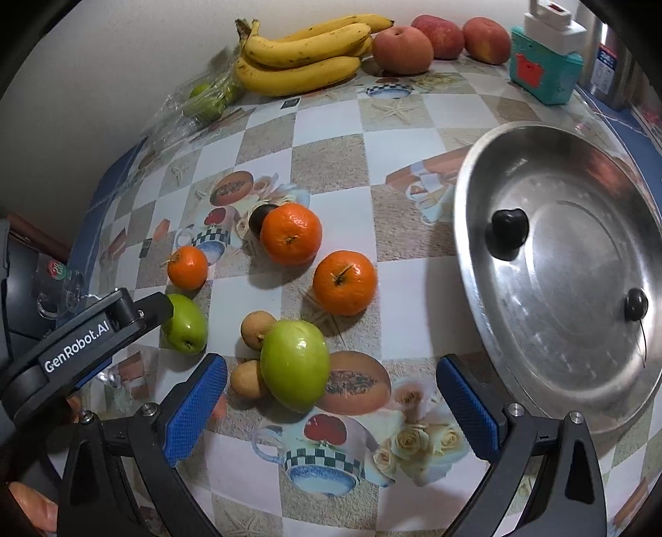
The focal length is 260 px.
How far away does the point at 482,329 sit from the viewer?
10.3 centimetres

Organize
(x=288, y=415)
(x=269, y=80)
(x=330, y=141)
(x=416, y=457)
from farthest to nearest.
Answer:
(x=269, y=80), (x=330, y=141), (x=288, y=415), (x=416, y=457)

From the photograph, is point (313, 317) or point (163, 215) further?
point (163, 215)

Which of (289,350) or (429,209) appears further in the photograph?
(429,209)

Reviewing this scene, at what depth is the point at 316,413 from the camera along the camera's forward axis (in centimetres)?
14.2

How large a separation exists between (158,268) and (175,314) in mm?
106

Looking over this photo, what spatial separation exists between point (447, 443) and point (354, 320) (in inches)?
3.82

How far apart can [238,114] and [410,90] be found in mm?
223

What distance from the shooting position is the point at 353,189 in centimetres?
18.1

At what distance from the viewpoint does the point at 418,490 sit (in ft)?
0.359

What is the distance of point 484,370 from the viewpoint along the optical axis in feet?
0.402

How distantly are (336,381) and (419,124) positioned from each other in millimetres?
219

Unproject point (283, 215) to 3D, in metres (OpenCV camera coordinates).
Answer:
(-0.028, -0.041, 0.148)

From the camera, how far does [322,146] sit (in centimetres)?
20.2

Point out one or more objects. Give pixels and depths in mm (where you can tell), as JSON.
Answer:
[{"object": "steel pan", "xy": [571, 289]}, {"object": "green fruit", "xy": [295, 366], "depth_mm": 123}]

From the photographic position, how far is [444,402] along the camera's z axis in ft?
0.409

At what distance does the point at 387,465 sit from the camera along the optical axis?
12.1 centimetres

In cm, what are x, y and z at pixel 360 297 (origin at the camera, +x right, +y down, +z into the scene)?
(1.7, 0.7, 13.5)
